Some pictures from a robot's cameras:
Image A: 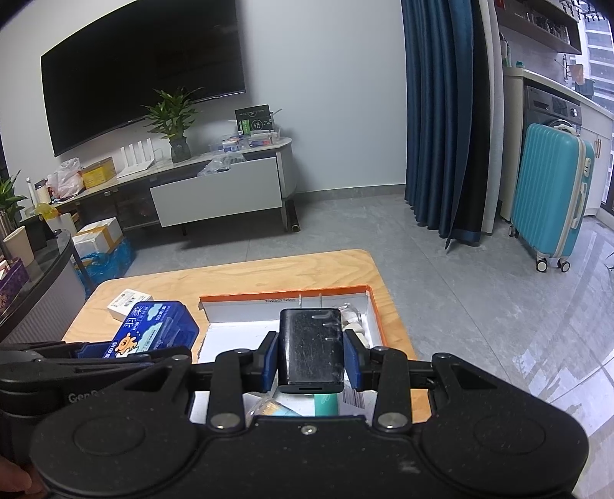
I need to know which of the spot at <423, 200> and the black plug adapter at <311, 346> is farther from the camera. the spot at <423, 200>
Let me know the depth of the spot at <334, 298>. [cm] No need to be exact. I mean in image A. about 35 cm
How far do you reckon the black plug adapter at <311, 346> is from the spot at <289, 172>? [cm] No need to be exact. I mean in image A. about 132 cm
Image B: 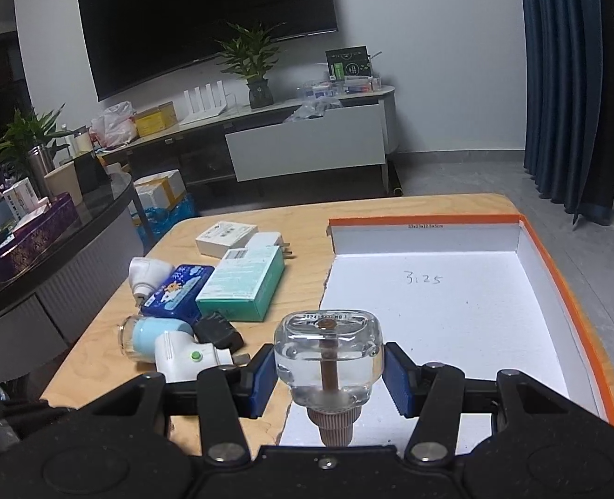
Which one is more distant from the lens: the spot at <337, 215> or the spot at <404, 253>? the spot at <337, 215>
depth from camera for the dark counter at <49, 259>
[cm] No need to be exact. about 50 cm
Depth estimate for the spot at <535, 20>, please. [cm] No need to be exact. about 96 cm
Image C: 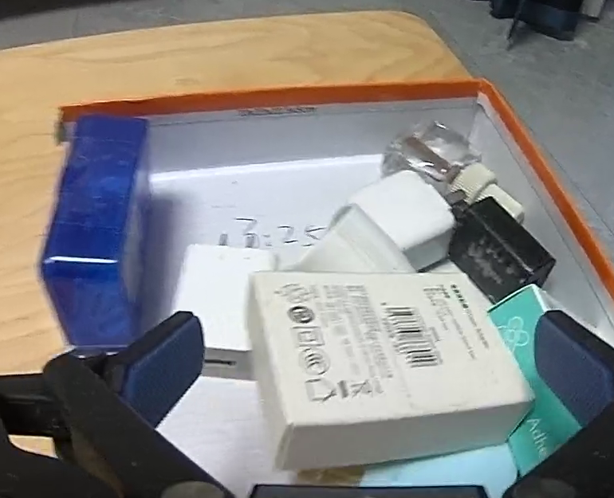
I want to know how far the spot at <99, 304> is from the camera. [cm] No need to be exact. about 21 cm
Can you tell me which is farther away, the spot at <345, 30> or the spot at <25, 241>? the spot at <345, 30>
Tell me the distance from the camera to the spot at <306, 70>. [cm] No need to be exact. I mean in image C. about 37 cm
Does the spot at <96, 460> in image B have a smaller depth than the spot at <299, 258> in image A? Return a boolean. true
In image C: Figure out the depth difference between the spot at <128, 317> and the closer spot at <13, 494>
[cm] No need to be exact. about 16 cm
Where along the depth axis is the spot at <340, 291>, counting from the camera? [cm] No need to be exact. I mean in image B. about 35 cm
